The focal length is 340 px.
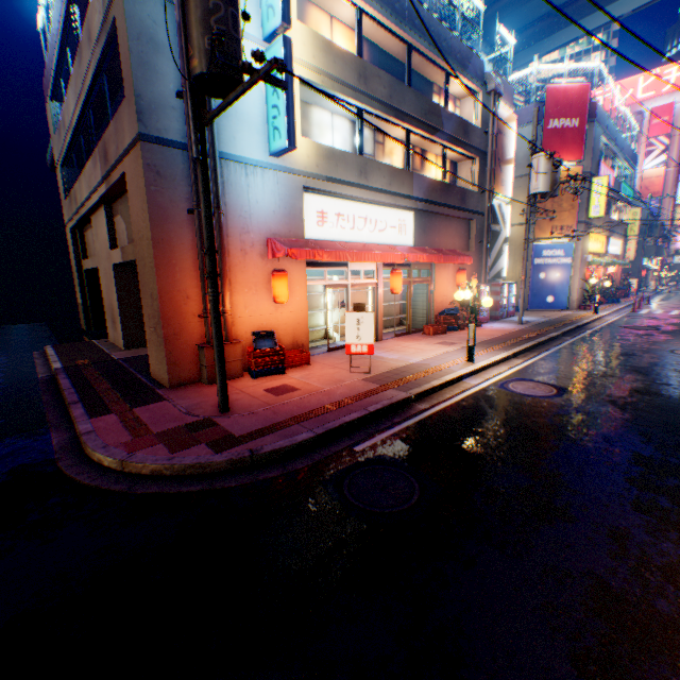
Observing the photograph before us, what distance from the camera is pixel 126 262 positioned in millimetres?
11961

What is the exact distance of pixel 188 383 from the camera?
8.76m

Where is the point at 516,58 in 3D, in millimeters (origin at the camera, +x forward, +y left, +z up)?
(33125, -17235, 27380)

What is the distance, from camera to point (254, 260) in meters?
9.59

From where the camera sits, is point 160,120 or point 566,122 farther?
point 566,122

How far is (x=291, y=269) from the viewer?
34.4 ft

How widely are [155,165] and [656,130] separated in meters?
75.2

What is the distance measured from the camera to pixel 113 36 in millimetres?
8102

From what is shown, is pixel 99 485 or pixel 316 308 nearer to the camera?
pixel 99 485

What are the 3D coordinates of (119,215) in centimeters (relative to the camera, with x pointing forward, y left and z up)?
(1195, 775, 439)

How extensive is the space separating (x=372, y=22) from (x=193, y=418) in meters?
14.3

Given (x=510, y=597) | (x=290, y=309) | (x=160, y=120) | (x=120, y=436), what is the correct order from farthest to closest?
(x=290, y=309) > (x=160, y=120) > (x=120, y=436) > (x=510, y=597)

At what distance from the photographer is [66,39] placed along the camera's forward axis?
12.3 meters

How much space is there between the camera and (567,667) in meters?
2.51

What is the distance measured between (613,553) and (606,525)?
45 centimetres

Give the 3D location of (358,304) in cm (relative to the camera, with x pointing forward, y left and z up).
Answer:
(938, -51, 98)

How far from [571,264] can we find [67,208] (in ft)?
98.1

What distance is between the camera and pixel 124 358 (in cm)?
1184

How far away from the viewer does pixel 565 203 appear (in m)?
21.8

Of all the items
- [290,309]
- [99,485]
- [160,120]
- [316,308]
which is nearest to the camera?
[99,485]

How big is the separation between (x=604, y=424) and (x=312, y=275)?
402 inches

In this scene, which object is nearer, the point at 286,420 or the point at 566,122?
the point at 286,420

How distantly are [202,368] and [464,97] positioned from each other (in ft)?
60.0
